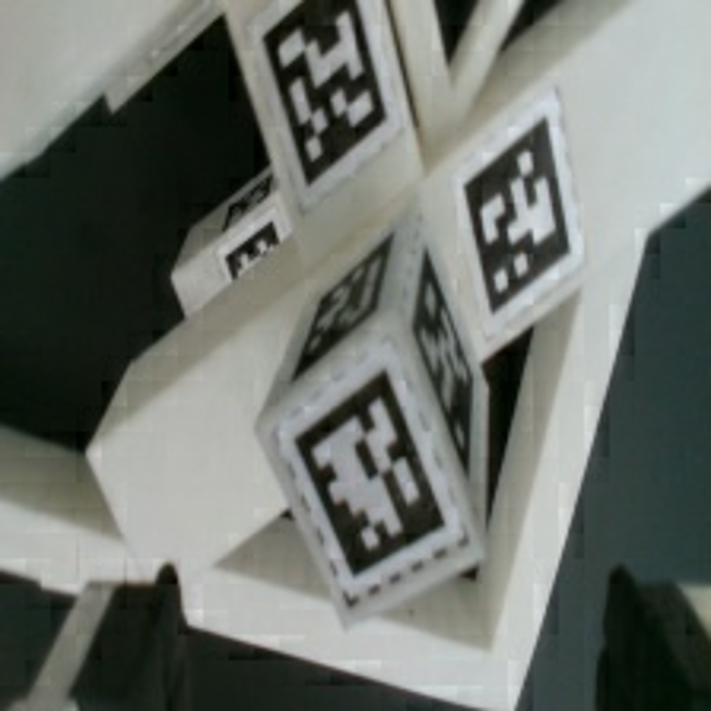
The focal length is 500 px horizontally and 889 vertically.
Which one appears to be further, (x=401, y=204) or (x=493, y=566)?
(x=493, y=566)

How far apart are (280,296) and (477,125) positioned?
0.176ft

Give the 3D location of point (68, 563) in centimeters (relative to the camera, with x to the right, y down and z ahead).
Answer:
(-12.2, 5.0, 21.0)

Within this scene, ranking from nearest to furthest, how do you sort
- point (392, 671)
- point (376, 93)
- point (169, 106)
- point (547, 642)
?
point (376, 93) → point (169, 106) → point (392, 671) → point (547, 642)

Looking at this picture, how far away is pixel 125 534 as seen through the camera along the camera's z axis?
0.139m

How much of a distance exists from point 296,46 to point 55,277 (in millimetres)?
162

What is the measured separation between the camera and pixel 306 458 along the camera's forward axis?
95 mm

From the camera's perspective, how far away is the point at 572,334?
207 millimetres

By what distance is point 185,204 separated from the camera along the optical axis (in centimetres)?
21.6

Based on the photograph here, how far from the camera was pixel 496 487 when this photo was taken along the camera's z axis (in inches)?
10.18

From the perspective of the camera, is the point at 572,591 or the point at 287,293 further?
the point at 572,591

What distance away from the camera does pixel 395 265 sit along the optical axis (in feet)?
0.314

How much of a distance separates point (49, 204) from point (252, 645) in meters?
0.148

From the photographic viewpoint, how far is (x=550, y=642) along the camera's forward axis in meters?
0.272

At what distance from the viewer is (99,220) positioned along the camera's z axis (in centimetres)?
21.8

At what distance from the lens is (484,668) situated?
242 millimetres

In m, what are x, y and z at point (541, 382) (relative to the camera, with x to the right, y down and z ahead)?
(0.082, 0.008, 0.227)

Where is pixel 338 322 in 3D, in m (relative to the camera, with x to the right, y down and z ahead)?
(-0.004, -0.003, 0.098)

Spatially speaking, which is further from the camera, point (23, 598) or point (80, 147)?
point (23, 598)

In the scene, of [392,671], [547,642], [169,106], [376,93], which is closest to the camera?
[376,93]

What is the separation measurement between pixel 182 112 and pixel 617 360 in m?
0.205

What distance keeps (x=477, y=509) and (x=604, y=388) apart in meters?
0.144

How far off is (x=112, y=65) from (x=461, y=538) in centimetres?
9.7
